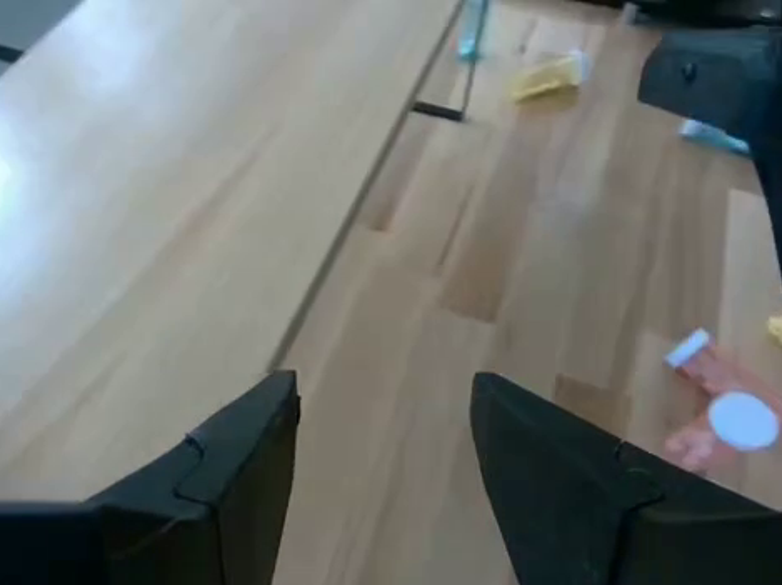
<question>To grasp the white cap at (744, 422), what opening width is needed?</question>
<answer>around 0.031 m</answer>
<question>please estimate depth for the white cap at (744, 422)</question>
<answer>around 0.248 m</answer>
